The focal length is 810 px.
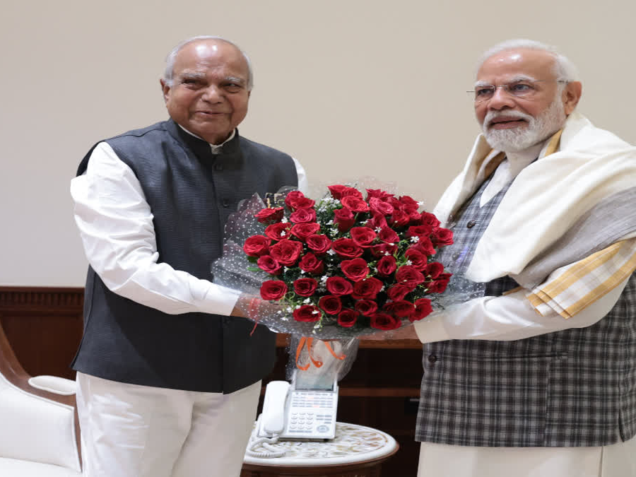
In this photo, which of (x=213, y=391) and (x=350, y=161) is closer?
(x=213, y=391)

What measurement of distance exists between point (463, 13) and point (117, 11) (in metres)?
1.67

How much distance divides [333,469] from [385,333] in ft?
2.73

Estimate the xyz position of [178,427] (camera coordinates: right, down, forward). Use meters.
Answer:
(-0.35, 0.48, 2.05)

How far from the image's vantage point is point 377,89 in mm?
3948

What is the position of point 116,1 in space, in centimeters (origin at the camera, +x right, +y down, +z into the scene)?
(-96, -113, 387)

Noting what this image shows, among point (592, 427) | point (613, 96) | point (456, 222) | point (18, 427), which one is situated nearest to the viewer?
point (592, 427)

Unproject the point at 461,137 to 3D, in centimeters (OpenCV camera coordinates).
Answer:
(71, -50, 397)

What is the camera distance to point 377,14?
155 inches

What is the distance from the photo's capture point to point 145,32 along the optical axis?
3.88 metres

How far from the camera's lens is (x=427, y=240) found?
1.85 meters

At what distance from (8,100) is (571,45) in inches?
106

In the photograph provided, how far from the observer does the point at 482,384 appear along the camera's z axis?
1.94 metres

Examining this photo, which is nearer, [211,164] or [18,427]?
[211,164]

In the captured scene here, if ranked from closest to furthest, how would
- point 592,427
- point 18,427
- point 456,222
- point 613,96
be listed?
point 592,427 → point 456,222 → point 18,427 → point 613,96

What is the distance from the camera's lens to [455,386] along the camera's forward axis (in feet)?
6.45

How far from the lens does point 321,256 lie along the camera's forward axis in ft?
5.87

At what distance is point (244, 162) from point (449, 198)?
0.58m

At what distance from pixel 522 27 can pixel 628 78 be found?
0.56 meters

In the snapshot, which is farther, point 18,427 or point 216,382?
point 18,427

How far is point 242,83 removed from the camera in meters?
2.15

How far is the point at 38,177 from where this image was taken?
3.86 meters

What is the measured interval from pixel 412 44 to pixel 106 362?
2524 millimetres
